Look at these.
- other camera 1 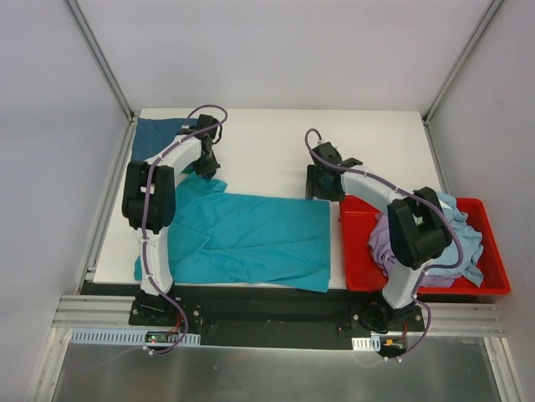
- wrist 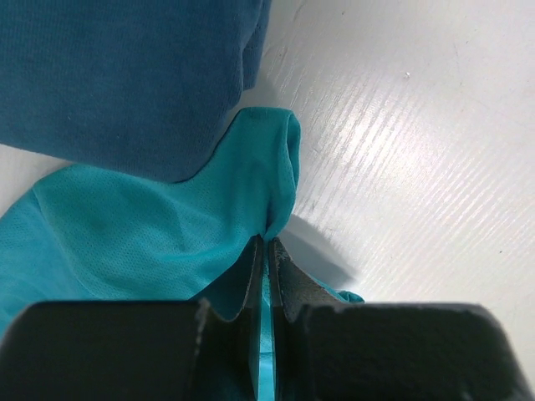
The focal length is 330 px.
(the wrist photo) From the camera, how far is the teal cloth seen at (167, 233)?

0.152 metres.

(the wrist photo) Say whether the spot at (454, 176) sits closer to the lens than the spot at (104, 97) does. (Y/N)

N.

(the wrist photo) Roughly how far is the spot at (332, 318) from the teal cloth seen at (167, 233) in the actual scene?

0.130 metres.

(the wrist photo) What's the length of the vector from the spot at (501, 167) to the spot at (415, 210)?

0.043 metres.

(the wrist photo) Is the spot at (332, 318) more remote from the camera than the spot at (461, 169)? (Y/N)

N.

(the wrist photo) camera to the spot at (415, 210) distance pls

0.164 metres.

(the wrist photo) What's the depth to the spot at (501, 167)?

0.152 metres.

